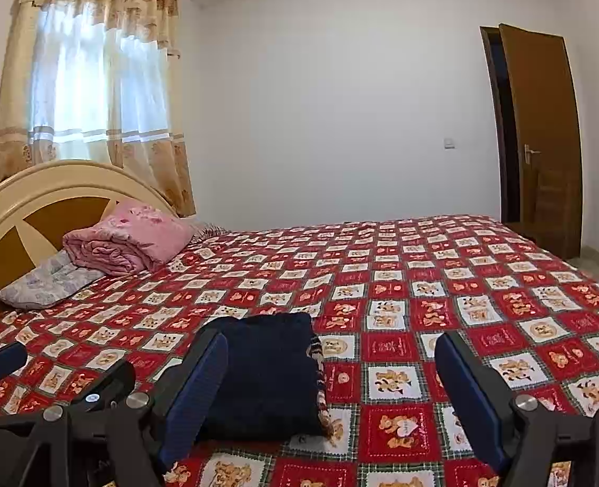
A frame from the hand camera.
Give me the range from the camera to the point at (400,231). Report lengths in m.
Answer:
1.39 meters
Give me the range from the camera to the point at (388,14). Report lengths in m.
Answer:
2.13 meters
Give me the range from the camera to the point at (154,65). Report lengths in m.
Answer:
1.81 meters
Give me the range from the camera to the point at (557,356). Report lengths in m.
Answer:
0.36 meters
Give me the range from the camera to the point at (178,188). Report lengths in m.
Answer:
2.13 meters
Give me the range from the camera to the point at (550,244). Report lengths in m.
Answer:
1.92 meters
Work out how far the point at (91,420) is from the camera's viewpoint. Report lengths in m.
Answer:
0.09 meters
